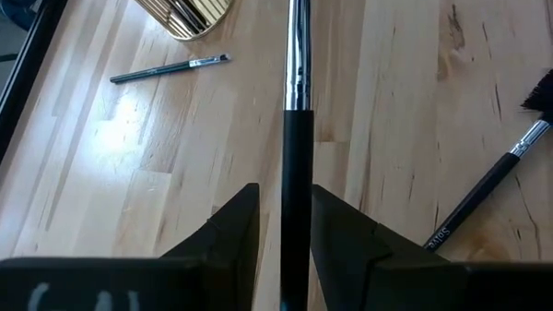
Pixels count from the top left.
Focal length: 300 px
After mirroring the image top-to-bottom, is the thin makeup brush located at x=539, y=101 on the left or right side?

Right

If the camera image is displayed rotated a half-turn, which side, left or right, would the thin makeup brush located at x=539, y=101 be on relative to the slim makeup brush located at x=298, y=121?

Left

Moving the thin makeup brush located at x=539, y=101 and the slim makeup brush located at x=298, y=121 only sideways so that one eclipses the other as seen from the camera, which does the eclipsing, the thin makeup brush located at x=539, y=101 or the slim makeup brush located at x=298, y=121?

The slim makeup brush

Of the statements the slim makeup brush located at x=298, y=121 is nearer or the thin makeup brush located at x=539, y=101 is nearer, regarding closeness to the lens, which one holds?

The slim makeup brush is nearer

